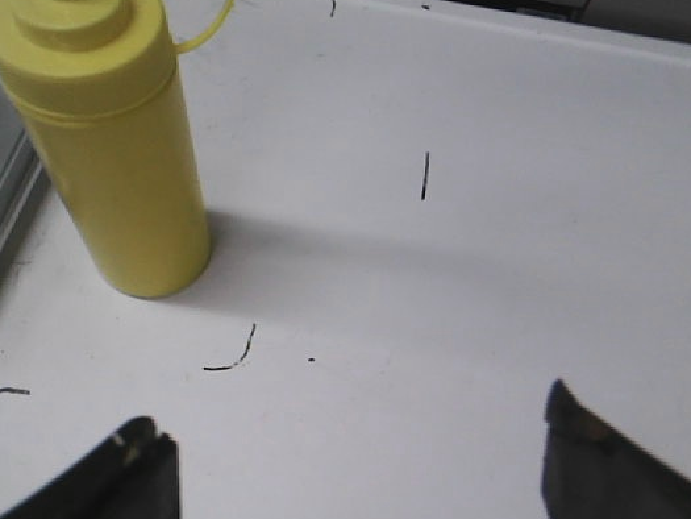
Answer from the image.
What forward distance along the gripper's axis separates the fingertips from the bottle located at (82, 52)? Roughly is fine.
0.13 m more.
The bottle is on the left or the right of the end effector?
Left, I think.
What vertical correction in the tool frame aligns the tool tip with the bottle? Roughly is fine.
A correction of 0.07 m up.
